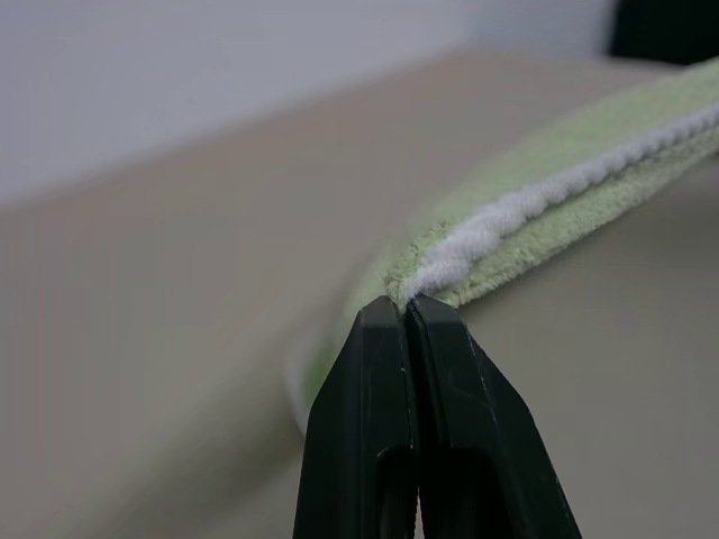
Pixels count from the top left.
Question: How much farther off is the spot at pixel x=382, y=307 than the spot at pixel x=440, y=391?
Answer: 0.9 inches

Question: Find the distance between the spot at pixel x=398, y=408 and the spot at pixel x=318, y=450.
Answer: 0.5 inches

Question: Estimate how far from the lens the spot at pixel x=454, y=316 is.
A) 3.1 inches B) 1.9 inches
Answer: A

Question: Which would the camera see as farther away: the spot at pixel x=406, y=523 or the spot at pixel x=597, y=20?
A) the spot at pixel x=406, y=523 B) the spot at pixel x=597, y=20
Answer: B

